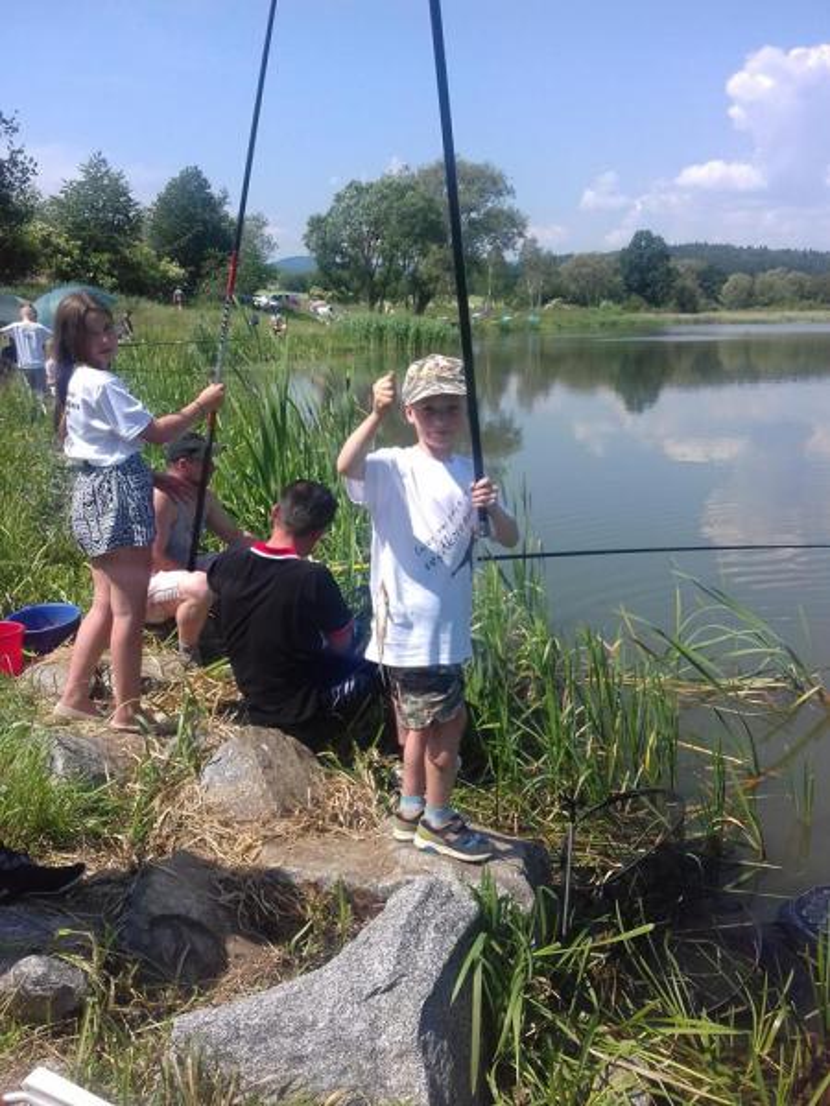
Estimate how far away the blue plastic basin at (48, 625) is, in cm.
385.7
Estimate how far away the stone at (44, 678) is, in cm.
332.8
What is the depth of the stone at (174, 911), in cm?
215.6
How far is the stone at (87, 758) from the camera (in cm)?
269.5
